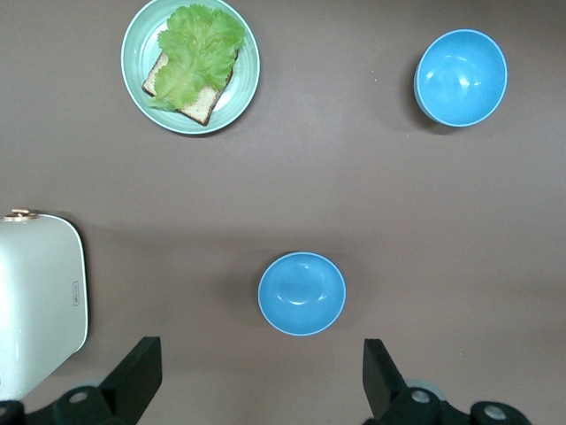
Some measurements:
> How far should the end effector advance along its axis to be level with the white appliance? (in m) Digits only.
0.271
> In order to align with the white appliance, should the arm translate left or right?
left
